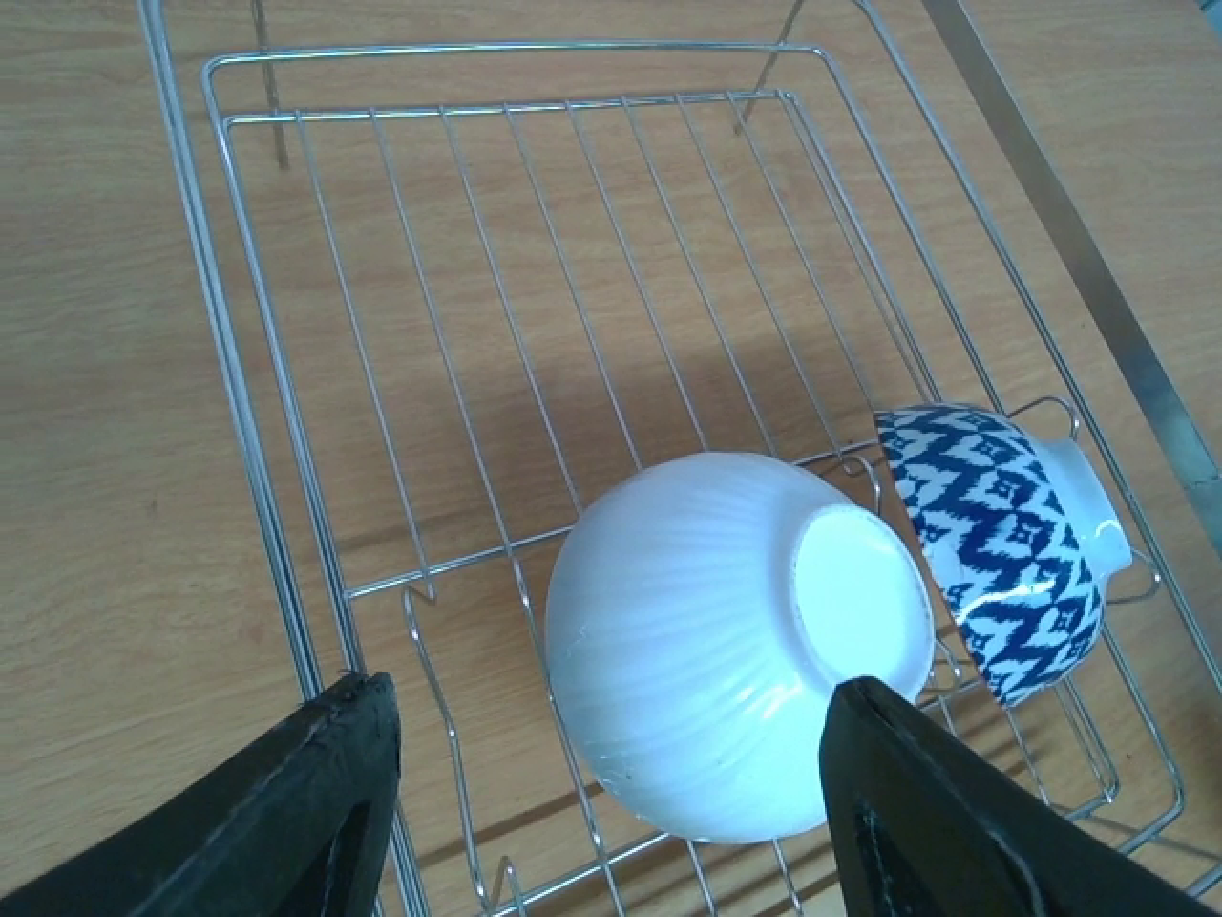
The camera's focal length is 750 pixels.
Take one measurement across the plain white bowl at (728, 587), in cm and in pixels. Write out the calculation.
Real size ≈ 10.4 cm
Edges: (611, 792), (834, 489)
Apparent size = √((834 - 611)² + (792 - 489)²) = 376 px
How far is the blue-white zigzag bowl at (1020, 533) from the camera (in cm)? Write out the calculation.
Real size ≈ 9.2 cm
Edges: (957, 405), (1079, 662)
Apparent size = √((1079 - 957)² + (662 - 405)²) = 284 px
Distance = focal length · real size / apparent size = 750 · 9.2 / 284 = 24.3 cm
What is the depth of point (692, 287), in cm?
36.1
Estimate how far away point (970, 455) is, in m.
0.241
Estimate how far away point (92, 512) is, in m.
0.252
